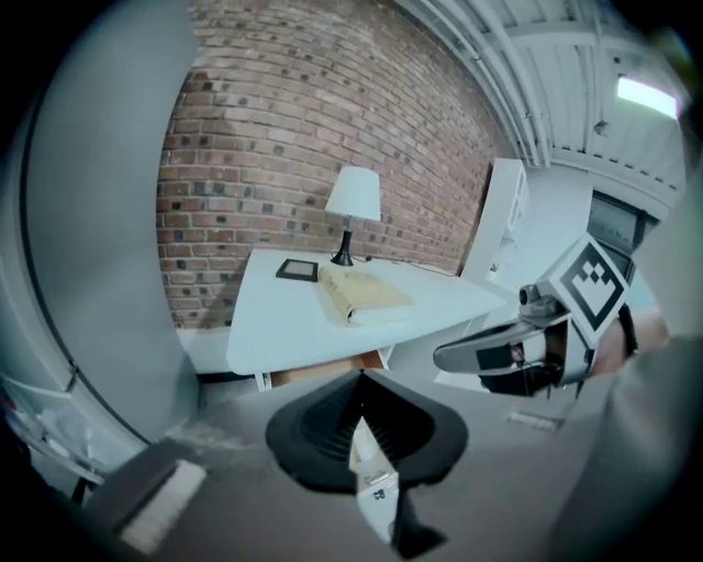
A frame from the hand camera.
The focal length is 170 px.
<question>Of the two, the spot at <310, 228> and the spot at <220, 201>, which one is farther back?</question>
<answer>the spot at <310, 228></answer>
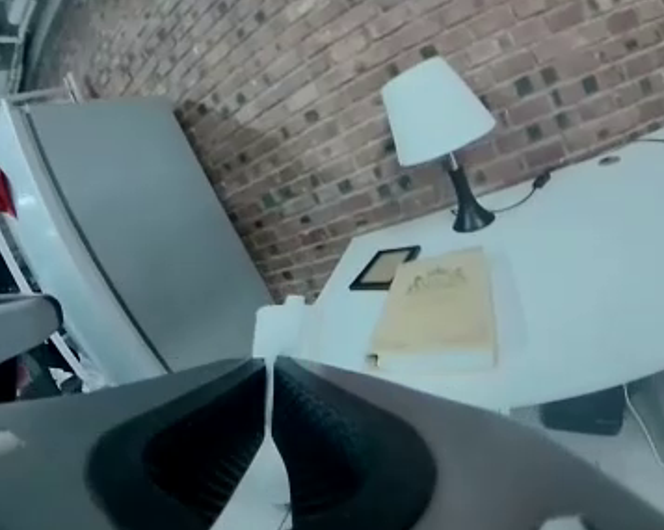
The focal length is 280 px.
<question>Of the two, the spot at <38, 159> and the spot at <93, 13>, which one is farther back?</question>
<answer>the spot at <93, 13></answer>
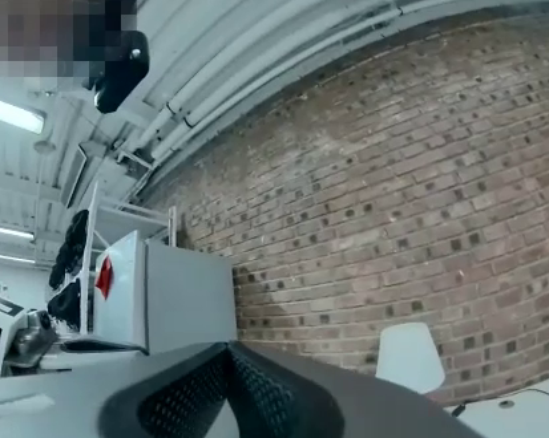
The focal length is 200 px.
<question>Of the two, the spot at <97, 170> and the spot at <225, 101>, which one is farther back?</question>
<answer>the spot at <97, 170></answer>
